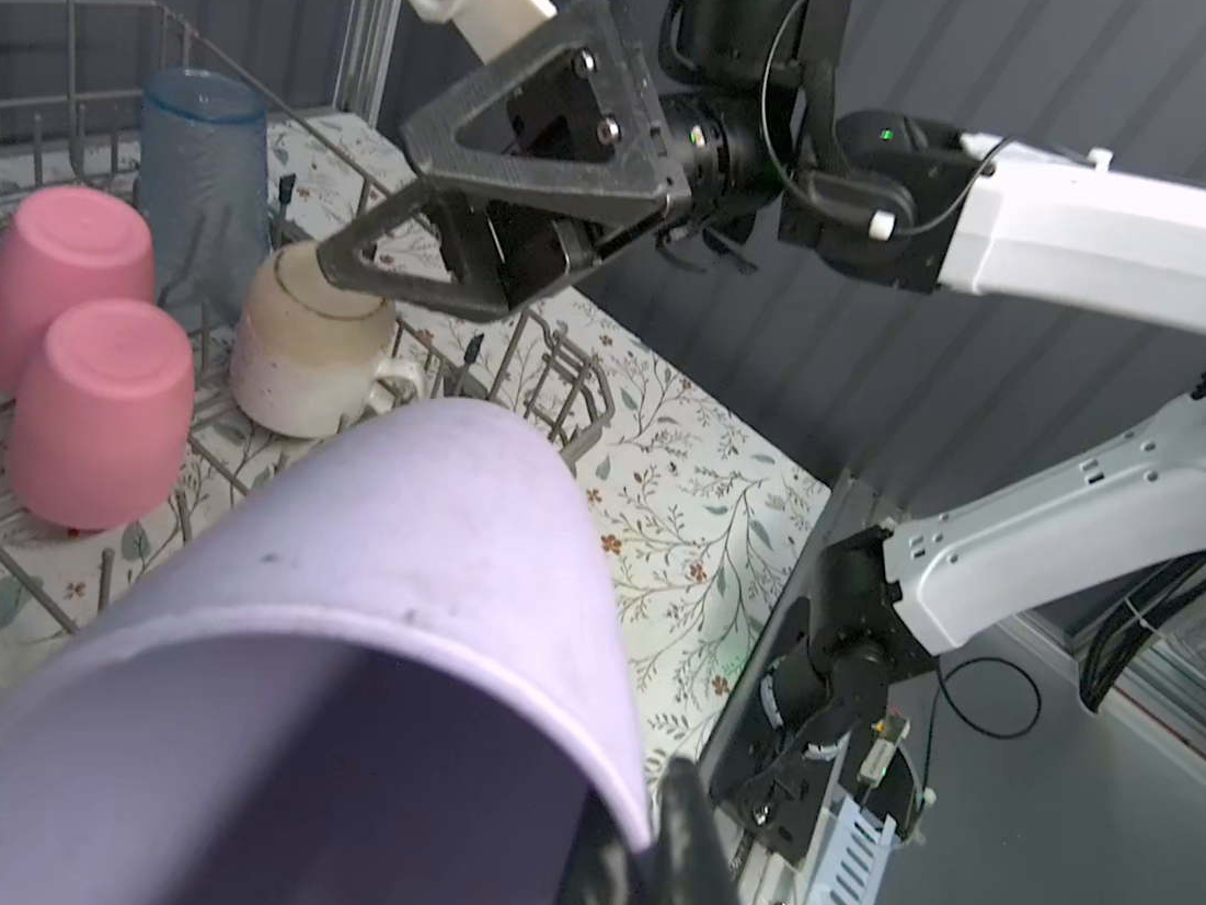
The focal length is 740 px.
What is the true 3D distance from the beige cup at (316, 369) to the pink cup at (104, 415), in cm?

11.9

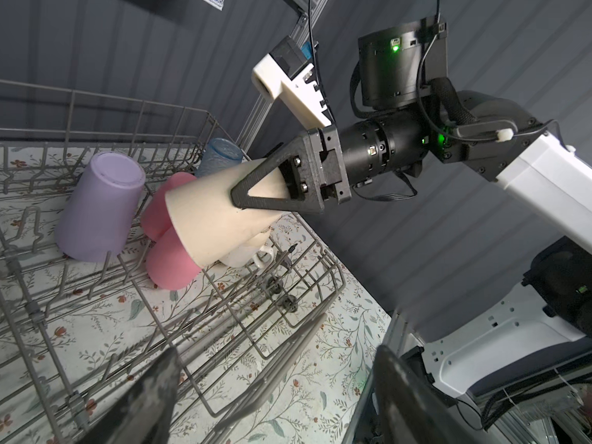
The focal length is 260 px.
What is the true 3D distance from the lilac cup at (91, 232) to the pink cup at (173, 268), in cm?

11.0

